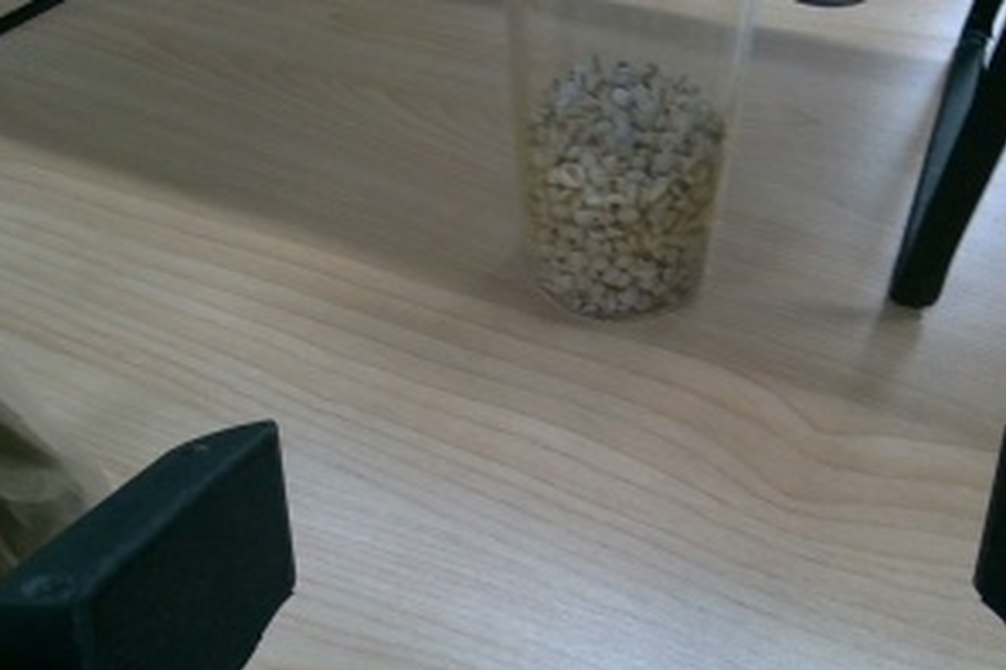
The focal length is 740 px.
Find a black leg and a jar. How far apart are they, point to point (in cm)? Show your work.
Black leg: at (990, 79), depth ~ 18.3 cm
Jar: at (630, 62), depth ~ 17.7 cm
Difference in the image plane ~ 9.0 cm
Depth difference = 18.3 - 17.7 = 0.6 cm
Total distance = sqrt(difference in the image plane**2 + depth difference**2) = sqrt(9.0**2 + 0.6**2) = 9.0 cm
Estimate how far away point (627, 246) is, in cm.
21.8
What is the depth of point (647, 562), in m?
0.189
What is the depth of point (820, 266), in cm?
25.6
